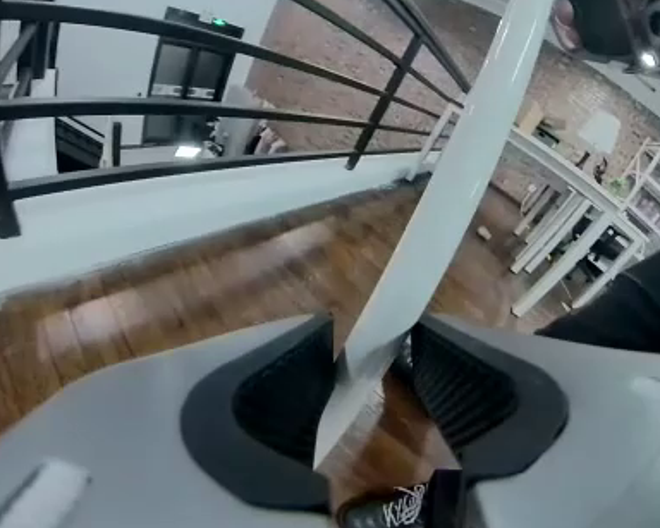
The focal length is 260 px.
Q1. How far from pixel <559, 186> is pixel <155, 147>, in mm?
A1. 7371 mm

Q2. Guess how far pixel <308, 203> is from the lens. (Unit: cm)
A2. 118.8 cm

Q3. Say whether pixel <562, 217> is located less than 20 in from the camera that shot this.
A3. no

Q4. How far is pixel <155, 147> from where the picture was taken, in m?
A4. 5.330 m

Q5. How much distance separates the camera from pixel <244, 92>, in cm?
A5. 529.7 cm

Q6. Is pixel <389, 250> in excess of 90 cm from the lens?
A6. yes

